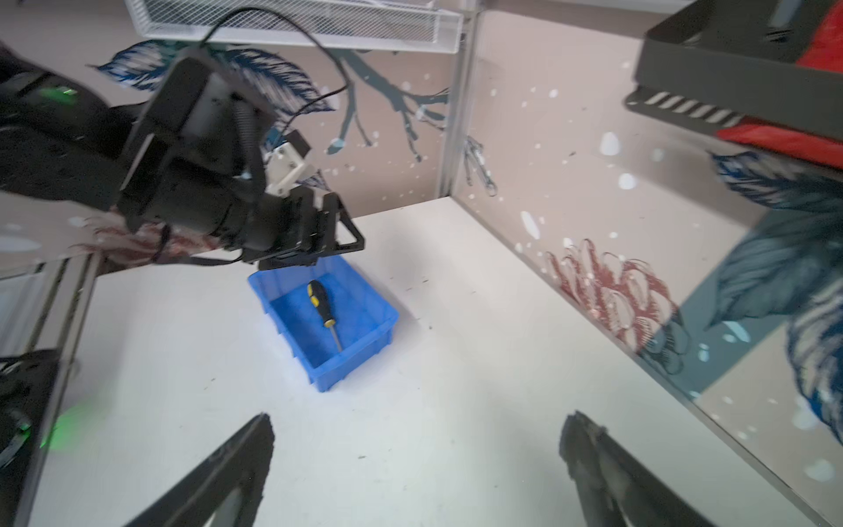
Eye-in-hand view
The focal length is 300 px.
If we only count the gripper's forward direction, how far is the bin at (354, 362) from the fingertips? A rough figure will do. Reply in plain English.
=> The fingertips would draw even with the bin at (354, 362) after a forward move of 0.23 metres.
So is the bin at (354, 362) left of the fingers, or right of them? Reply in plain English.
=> Horizontally, the bin at (354, 362) is offset from the gripper to the left.
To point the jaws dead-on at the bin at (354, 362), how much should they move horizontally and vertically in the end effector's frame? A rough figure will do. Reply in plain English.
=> The sideways and vertical offset from the gripper's axis to the bin at (354, 362) is 0.08 metres to the left and 0.20 metres down.
